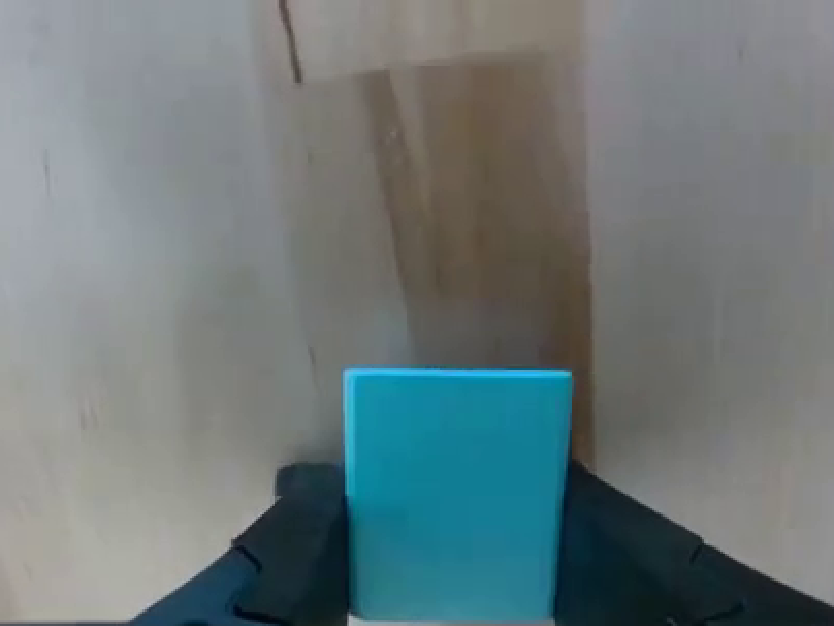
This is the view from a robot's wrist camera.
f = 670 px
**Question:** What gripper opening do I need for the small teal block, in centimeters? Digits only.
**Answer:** 2.9

